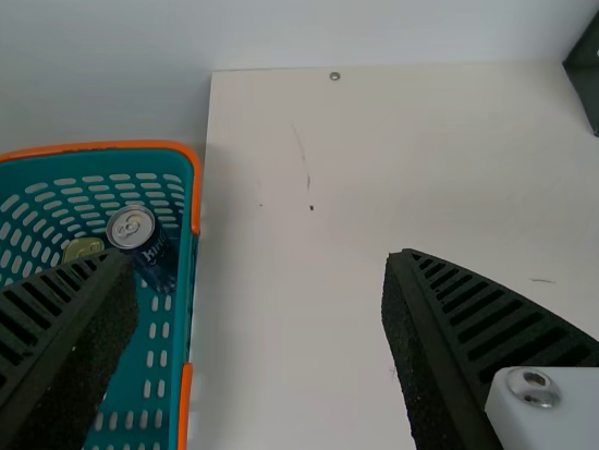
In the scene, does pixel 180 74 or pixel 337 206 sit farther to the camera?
pixel 180 74

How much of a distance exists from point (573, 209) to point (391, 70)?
28.7cm

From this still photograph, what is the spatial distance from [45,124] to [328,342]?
56.8 cm

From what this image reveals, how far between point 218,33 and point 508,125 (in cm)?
38.7

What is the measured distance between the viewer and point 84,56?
0.555 m

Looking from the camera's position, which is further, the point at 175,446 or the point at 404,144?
the point at 404,144

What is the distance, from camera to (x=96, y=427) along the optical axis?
514 mm

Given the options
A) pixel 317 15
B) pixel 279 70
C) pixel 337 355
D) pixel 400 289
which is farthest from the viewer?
pixel 279 70

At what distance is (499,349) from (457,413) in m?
0.018

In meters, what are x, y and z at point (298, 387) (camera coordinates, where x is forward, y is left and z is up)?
(0.404, 0.001, -0.154)

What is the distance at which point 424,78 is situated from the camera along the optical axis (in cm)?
57.8

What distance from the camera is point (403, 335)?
10.1 centimetres

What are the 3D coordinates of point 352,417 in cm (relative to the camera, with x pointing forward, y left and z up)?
(39.2, -4.9, -17.7)

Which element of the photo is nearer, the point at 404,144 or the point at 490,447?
the point at 490,447

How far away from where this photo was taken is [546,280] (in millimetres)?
450

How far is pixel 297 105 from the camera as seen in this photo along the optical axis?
561 millimetres

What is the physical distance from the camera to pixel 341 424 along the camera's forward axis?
0.389m

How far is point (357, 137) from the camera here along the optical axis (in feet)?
1.758

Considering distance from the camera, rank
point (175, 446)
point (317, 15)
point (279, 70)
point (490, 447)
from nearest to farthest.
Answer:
point (490, 447) < point (175, 446) < point (317, 15) < point (279, 70)

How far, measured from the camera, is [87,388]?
0.088m

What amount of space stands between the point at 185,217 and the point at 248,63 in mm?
276

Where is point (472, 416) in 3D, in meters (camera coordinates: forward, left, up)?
(0.070, -0.028, -0.031)

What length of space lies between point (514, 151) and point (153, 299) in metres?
0.510
